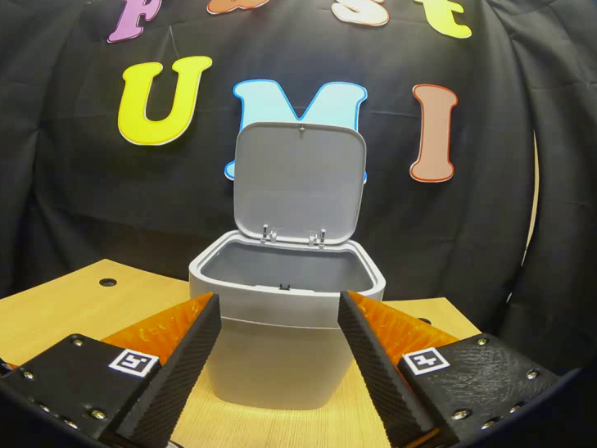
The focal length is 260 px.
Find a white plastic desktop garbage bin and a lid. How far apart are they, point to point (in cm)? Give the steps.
White plastic desktop garbage bin: pixel (278, 266), depth ≈ 40.7 cm
Lid: pixel (300, 160), depth ≈ 37.1 cm
Difference in the image plane ≈ 19.4 cm
Depth difference = 40.7 - 37.1 = 3.6 cm
Total distance = sqrt(difference in the image plane^2 + depth difference^2) = sqrt(19.4^2 + 3.6^2) = 19.7 cm
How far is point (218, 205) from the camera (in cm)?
64.9
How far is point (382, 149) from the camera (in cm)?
60.6
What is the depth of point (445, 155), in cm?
60.3
